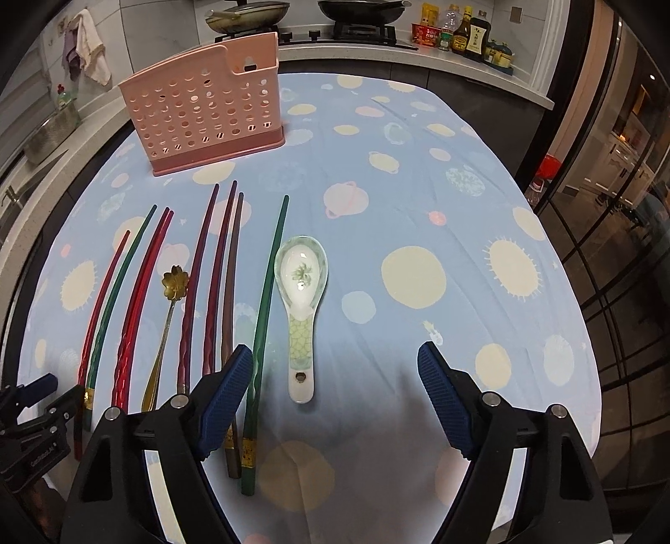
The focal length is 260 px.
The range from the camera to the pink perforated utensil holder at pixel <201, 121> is 22.2 centimeters.
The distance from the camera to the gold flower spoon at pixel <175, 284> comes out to 17.2 centimeters.
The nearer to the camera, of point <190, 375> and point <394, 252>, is point <190, 375>.
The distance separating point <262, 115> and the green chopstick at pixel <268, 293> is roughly 21.0 centimeters.
